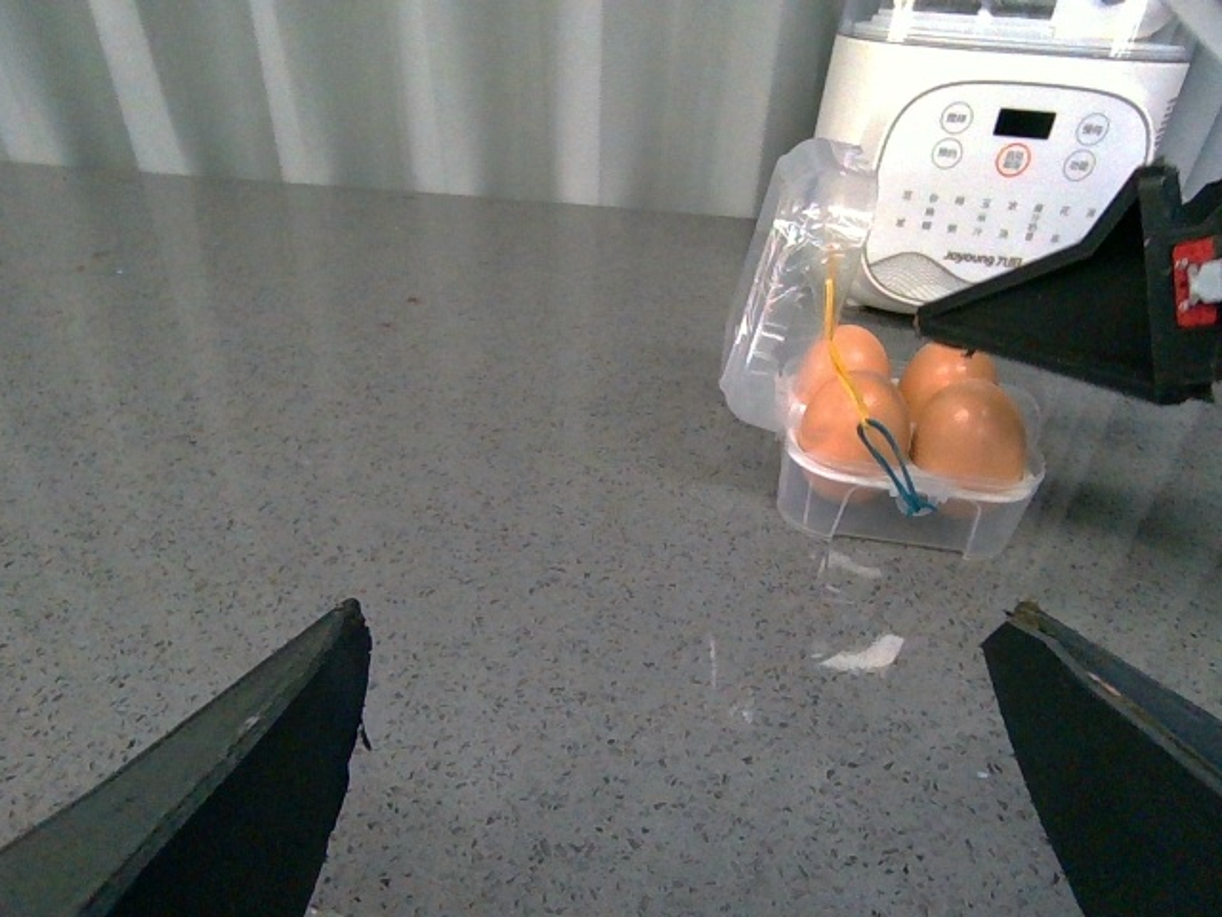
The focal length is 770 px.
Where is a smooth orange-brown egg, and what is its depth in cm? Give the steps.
Position in the image: (969, 438)
Edges: (915, 433), (1024, 433)
Apparent size = 1024 - 915 = 109 px
True size ≈ 3.9 cm
Depth = focal length × true size / apparent size = 770 × 3.9 / 109 = 27.6 cm
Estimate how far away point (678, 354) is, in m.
0.46
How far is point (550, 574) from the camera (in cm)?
28.4
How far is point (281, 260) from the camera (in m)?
0.57
